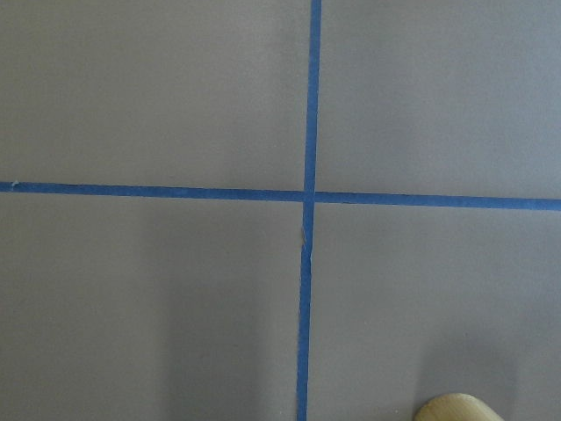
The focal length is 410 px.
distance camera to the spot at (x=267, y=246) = 0.378 meters
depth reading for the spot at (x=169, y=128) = 0.390 meters
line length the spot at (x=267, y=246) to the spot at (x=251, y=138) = 0.104 meters
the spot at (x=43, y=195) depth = 0.392 meters
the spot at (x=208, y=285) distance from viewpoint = 0.378 meters
